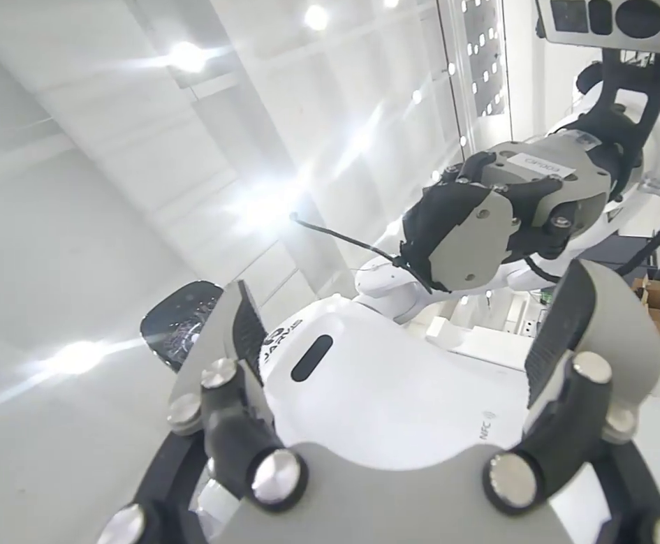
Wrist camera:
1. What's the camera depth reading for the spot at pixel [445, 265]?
0.14 m
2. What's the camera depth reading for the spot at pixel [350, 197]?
5.41 m
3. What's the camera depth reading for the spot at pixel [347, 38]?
4.71 m
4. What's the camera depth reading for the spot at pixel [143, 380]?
4.03 m
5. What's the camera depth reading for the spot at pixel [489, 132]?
6.42 m
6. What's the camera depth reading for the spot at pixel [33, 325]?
3.54 m
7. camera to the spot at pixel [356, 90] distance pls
5.03 m
